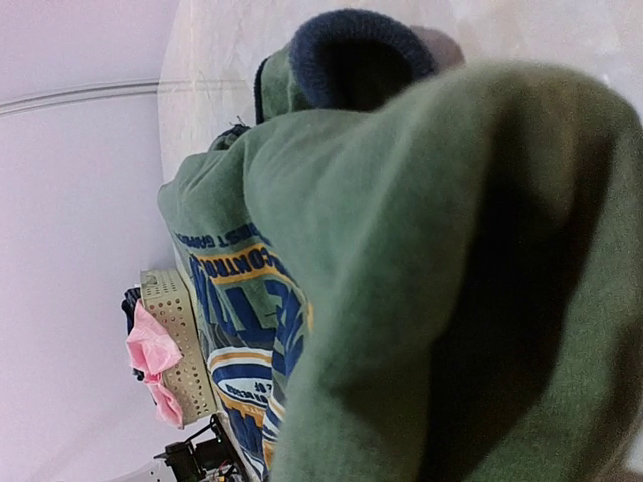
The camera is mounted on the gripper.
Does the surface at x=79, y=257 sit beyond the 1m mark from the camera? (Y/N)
N
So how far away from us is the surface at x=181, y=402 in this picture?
About 0.555m
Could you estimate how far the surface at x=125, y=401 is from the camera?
About 0.673m
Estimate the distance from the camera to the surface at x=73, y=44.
About 0.396m
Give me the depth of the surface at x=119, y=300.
About 0.671m
